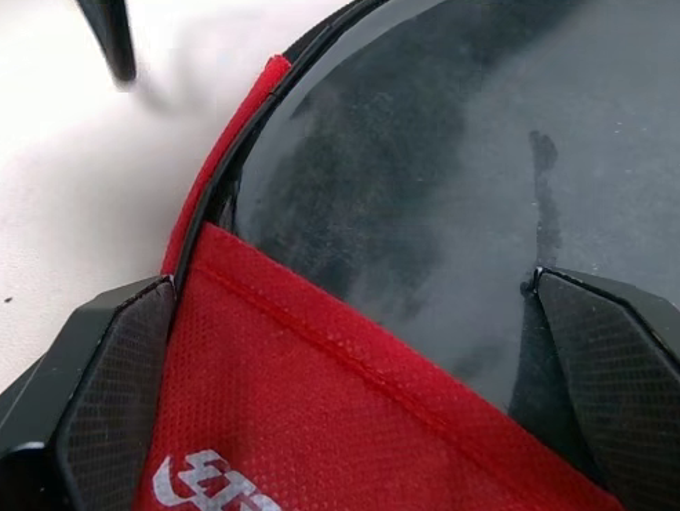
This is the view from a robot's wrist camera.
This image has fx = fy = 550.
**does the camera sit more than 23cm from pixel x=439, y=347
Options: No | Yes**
No

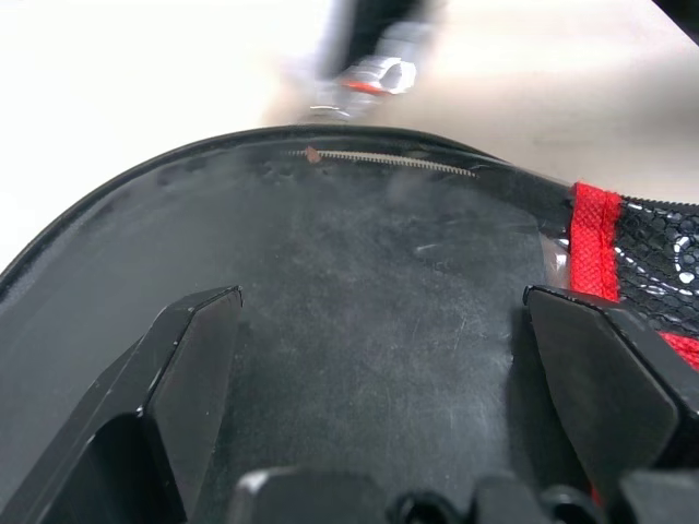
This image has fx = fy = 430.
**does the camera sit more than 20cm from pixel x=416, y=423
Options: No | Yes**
No

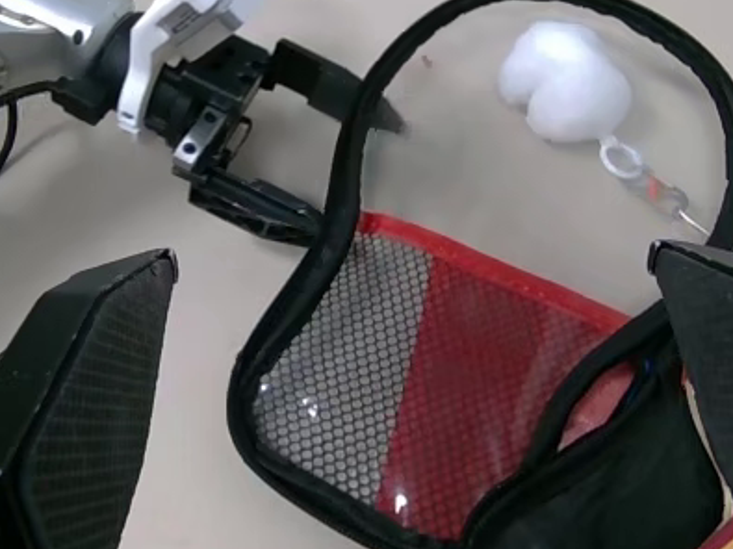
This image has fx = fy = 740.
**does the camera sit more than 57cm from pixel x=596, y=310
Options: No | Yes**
No

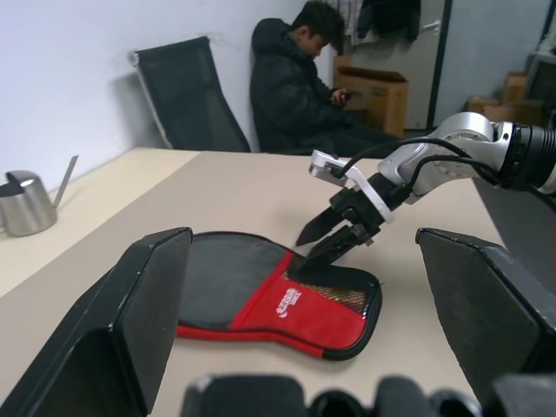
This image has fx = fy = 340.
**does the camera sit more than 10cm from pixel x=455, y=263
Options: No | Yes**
No

